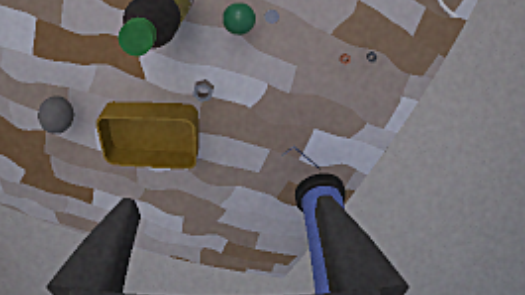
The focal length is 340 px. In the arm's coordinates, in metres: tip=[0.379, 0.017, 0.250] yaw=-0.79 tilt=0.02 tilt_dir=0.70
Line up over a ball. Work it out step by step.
Ball: at (238, 18)
Going straight down, the gripper lands at: (235, 18)
Offset right in the picture: about 0.004 m
Offset up in the picture: about 0.001 m
Picture right, in the arm's axes = (cos(yaw), sin(yaw)) = (cos(-0.79), sin(-0.79)) = (0.704, -0.710)
Picture up, in the arm's axes = (-sin(yaw), cos(yaw)) = (0.710, 0.704)
Move = offset right * picture right + offset up * picture up = 0.004 * (0.704, -0.710) + 0.001 * (0.710, 0.704) = (0.004, -0.002) m
New position = tip + move = (0.379, 0.017) + (0.004, -0.002) = (0.383, 0.015) m
Length of the move = sqrt(0.004^2 + (-0.002)^2) = 0.004 m
Lined up already (within 0.02 m)? 0.004 < 0.02, so yes
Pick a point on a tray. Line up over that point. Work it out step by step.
Tray: at (149, 135)
Going straight down, the gripper lands at: (235, 18)
Offset right in the picture: about -0.140 m
Offset up in the picture: about -0.185 m
Picture right, in the arm's axes = (cos(yaw), sin(yaw)) = (cos(-0.79), sin(-0.79)) = (0.704, -0.710)
Picture up, in the arm's axes = (-sin(yaw), cos(yaw)) = (0.710, 0.704)
Move = offset right * picture right + offset up * picture up = -0.140 * (0.704, -0.710) + (-0.185) * (0.710, 0.704) = (-0.230, -0.031) m
New position = tip + move = (0.379, 0.017) + (-0.230, -0.031) = (0.149, -0.014) m
Length of the move = sqrt((-0.230)^2 + (-0.031)^2) = 0.232 m
Lined up already (within 0.02 m)? 0.232 >= 0.02, so no
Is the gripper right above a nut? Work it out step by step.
Nut: at (203, 96)
Going straight down, the gripper lands at: (235, 18)
Offset right in the picture: about -0.050 m
Offset up in the picture: about -0.117 m
Picture right, in the arm's axes = (cos(yaw), sin(yaw)) = (cos(-0.79), sin(-0.79)) = (0.704, -0.710)
Picture up, in the arm's axes = (-sin(yaw), cos(yaw)) = (0.710, 0.704)
Move = offset right * picture right + offset up * picture up = -0.050 * (0.704, -0.710) + (-0.117) * (0.710, 0.704) = (-0.118, -0.047) m
New position = tip + move = (0.379, 0.017) + (-0.118, -0.047) = (0.261, -0.030) m
Length of the move = sqrt((-0.118)^2 + (-0.047)^2) = 0.127 m
Lined up (within 0.02 m)? 0.127 >= 0.02, so no
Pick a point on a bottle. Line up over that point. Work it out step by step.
Bottle: at (155, 14)
Going straight down, the gripper lands at: (235, 18)
Offset right in the picture: about -0.066 m
Offset up in the picture: about 0.034 m
Picture right, in the arm's axes = (cos(yaw), sin(yaw)) = (cos(-0.79), sin(-0.79)) = (0.704, -0.710)
Picture up, in the arm's axes = (-sin(yaw), cos(yaw)) = (0.710, 0.704)
Move = offset right * picture right + offset up * picture up = -0.066 * (0.704, -0.710) + 0.034 * (0.710, 0.704) = (-0.022, 0.071) m
New position = tip + move = (0.379, 0.017) + (-0.022, 0.071) = (0.357, 0.088) m
Length of the move = sqrt((-0.022)^2 + 0.071^2) = 0.074 m
Lined up already (within 0.02 m)? 0.074 >= 0.02, so no
